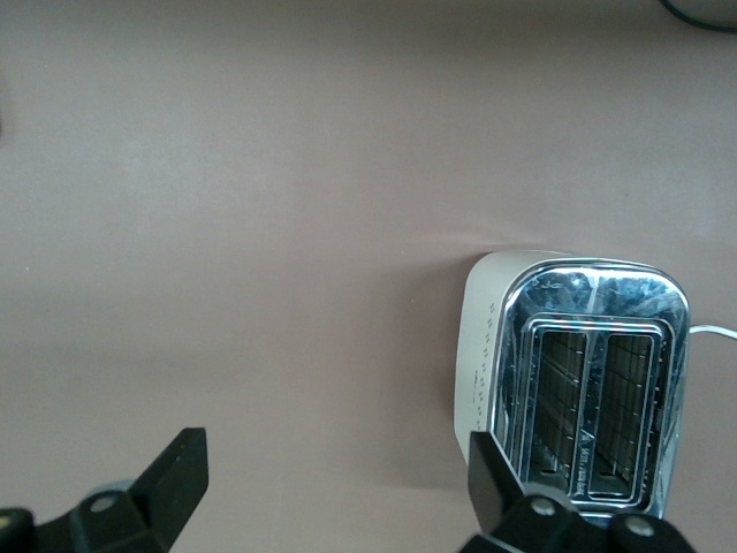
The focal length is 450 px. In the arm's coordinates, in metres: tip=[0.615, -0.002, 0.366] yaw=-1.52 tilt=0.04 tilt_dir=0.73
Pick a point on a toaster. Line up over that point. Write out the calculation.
Toaster: pixel (574, 342)
Spot straight below the gripper: (368, 302)
Offset right in the picture ≈ 0.175 m
Offset up in the picture ≈ -0.013 m
Picture right, in the arm's axes = (cos(yaw), sin(yaw)) = (cos(-1.52), sin(-1.52)) = (0.051, -0.999)
Picture up, in the arm's axes = (-sin(yaw), cos(yaw)) = (0.999, 0.051)
Move = offset right × picture right + offset up × picture up = 0.175 × (0.051, -0.999) + (-0.013) × (0.999, 0.051) = (-0.004, -0.175) m
Goal = tip + move = (0.615, -0.002) + (-0.004, -0.175) = (0.611, -0.177) m
Distance to move = √((-0.004)² + (-0.175)²) = 0.175 m
Lined up before moving (within 0.02 m)? 0.175 ≥ 0.02, so no
